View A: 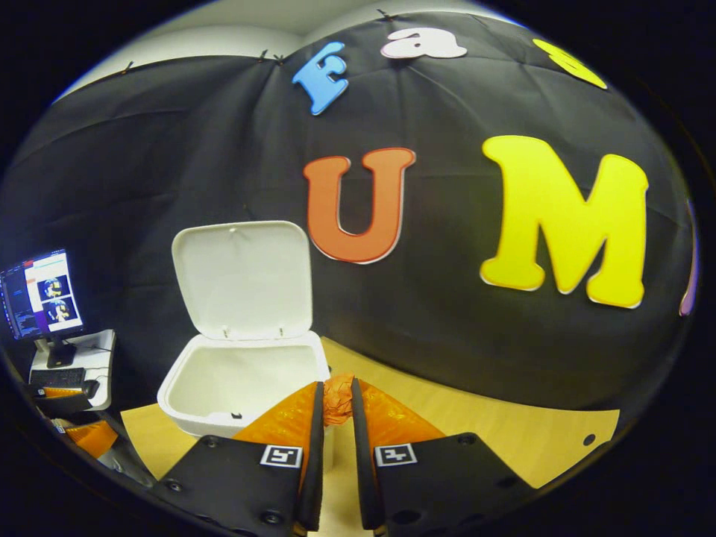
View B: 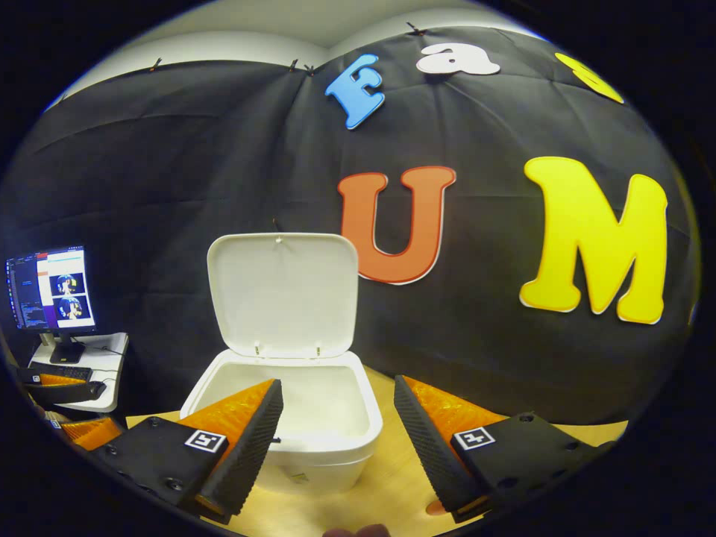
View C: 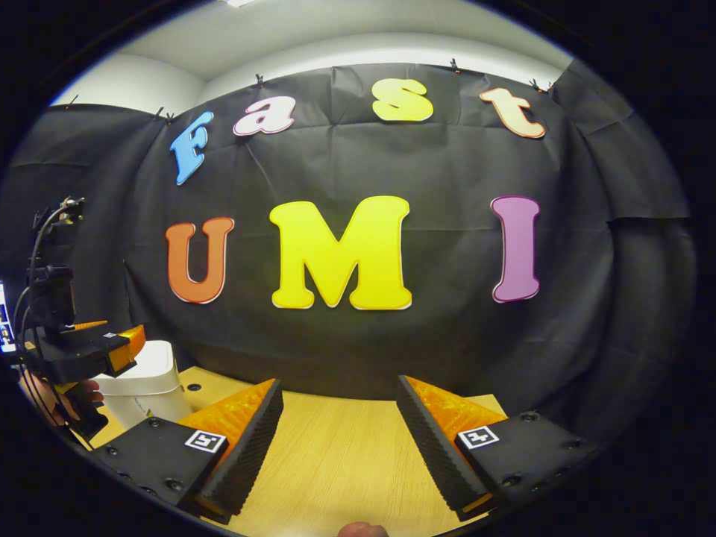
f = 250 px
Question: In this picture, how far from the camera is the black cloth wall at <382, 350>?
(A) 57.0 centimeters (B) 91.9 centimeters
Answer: (A)

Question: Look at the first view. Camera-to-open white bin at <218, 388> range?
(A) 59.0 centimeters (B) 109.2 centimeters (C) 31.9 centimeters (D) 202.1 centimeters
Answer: (C)

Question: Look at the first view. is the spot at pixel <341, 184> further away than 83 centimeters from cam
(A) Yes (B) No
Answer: (B)

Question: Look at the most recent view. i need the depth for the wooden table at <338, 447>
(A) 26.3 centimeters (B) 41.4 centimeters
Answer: (B)

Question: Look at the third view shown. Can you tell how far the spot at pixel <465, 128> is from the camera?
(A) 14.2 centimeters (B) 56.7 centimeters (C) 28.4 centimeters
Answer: (B)

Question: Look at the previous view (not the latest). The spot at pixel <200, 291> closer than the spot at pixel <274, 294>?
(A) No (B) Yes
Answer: (A)

